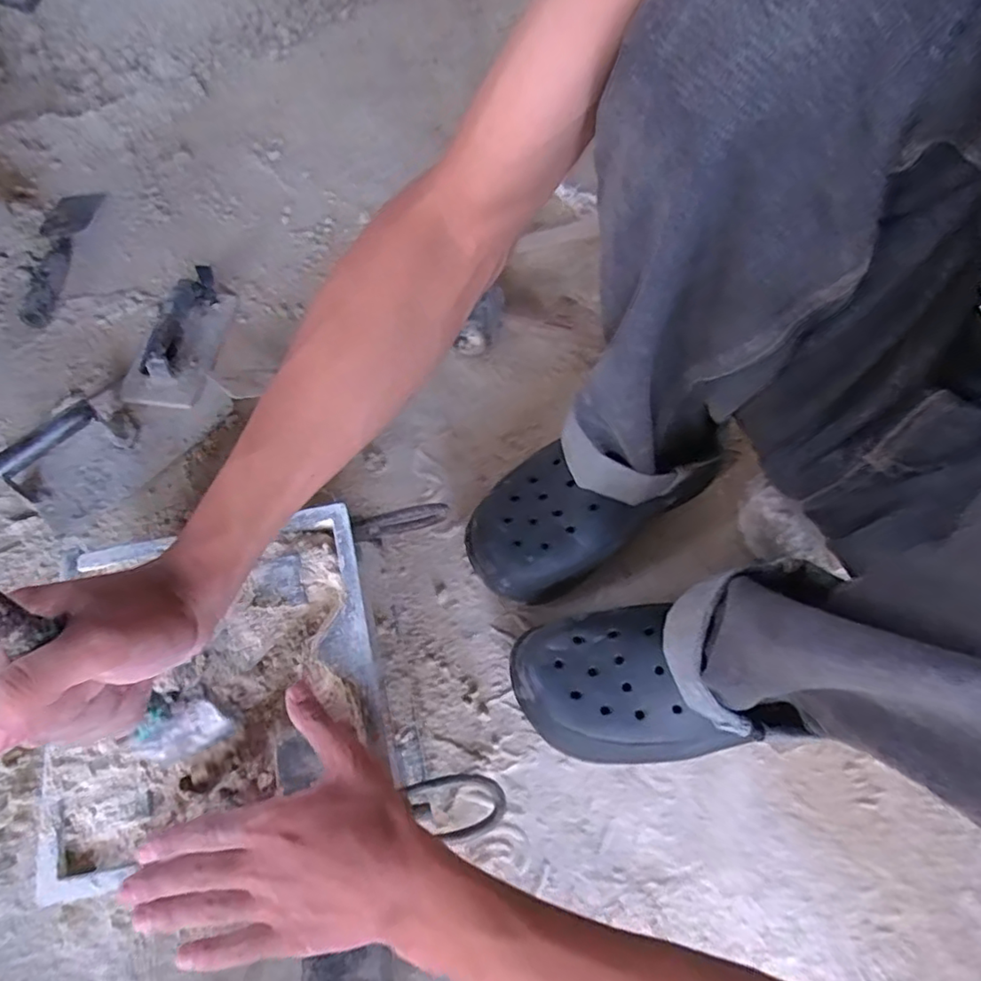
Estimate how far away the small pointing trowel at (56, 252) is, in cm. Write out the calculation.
Edges: (81, 194), (24, 323)
Real span: about 18.8 cm
Span in pixels = sqrt((81 - 24)^2 + (323 - 194)^2) = 141 px
Focal length: about 600 px
Distance from the camera = focal length * real span / span in pixels = 600 * 18.8 / 141 = 80.0 cm
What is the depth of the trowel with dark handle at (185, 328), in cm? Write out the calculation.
Edges: (210, 266), (138, 405)
Real span: about 18.0 cm
Span in pixels = sqrt((210 - 138)^2 + (405 - 266)^2) = 157 px
Distance from the camera = focal length * real span / span in pixels = 600 * 18.0 / 157 = 68.8 cm
